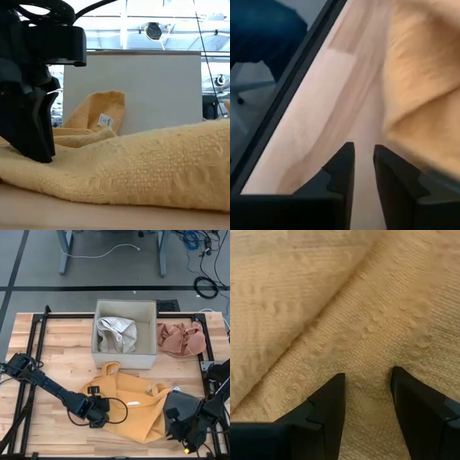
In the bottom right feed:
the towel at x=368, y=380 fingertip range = 6mm
